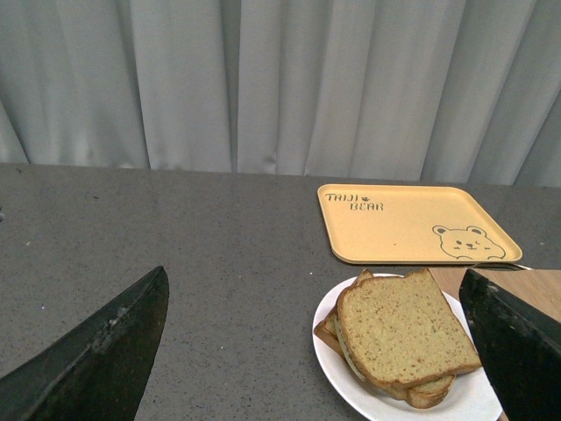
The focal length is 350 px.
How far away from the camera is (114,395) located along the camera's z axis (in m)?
0.073

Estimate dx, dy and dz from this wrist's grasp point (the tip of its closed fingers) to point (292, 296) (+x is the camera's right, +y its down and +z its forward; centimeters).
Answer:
(0.8, 8.5, 36.2)

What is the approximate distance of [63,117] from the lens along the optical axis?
0.692 meters

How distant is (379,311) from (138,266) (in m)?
0.333

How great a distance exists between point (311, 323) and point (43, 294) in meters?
0.341

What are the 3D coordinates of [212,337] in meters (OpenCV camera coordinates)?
(-0.077, 0.140, 0.402)

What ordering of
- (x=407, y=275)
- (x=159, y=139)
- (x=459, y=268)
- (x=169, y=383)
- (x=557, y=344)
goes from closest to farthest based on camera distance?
1. (x=557, y=344)
2. (x=169, y=383)
3. (x=407, y=275)
4. (x=459, y=268)
5. (x=159, y=139)

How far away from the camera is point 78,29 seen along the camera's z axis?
0.582 metres

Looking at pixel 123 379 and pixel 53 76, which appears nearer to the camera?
pixel 123 379

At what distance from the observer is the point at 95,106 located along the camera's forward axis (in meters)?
0.662

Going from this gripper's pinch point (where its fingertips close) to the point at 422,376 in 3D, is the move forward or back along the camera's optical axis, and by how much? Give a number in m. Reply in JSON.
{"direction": "forward", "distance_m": 0.222}

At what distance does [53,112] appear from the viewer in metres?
0.686

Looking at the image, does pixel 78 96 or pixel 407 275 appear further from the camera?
pixel 78 96

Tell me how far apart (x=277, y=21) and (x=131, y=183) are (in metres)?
0.403

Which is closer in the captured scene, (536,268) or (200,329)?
(200,329)

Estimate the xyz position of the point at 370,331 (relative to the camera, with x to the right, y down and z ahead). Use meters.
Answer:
(0.088, 0.112, 0.340)

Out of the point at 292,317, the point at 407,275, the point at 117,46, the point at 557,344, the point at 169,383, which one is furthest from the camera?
the point at 117,46

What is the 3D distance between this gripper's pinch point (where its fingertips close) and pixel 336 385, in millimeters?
267

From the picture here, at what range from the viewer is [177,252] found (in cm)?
52.5

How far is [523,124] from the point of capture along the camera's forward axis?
27.68 inches

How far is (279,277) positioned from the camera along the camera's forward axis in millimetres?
493

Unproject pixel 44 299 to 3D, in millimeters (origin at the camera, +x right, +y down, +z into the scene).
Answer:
(-295, 105, 434)

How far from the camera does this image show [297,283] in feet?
1.587

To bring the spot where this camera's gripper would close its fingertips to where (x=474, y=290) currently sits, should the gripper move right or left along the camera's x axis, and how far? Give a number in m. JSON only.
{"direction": "right", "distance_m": 0.043}

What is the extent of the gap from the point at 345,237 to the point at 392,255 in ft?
0.258

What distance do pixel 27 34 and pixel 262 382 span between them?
68.8 centimetres

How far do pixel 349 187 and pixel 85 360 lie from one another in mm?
677
